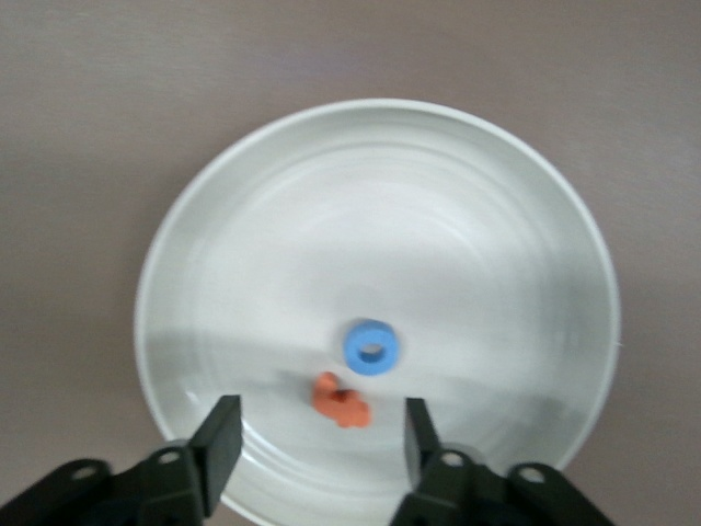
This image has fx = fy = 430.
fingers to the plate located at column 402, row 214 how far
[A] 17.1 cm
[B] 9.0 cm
B
